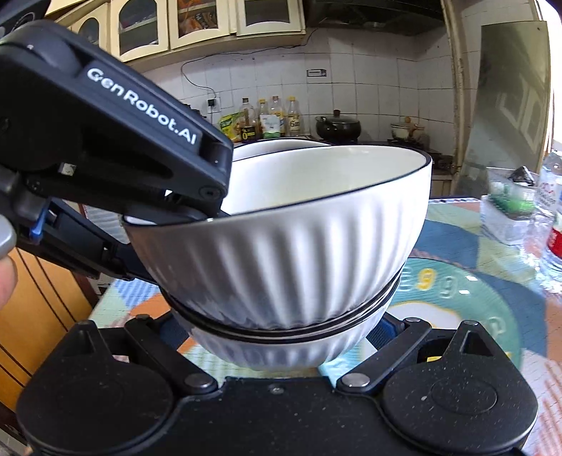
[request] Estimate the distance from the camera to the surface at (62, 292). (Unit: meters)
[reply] 0.377 meters
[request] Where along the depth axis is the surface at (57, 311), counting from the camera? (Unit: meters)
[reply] 0.351 meters
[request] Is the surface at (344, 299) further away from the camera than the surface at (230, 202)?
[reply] nope
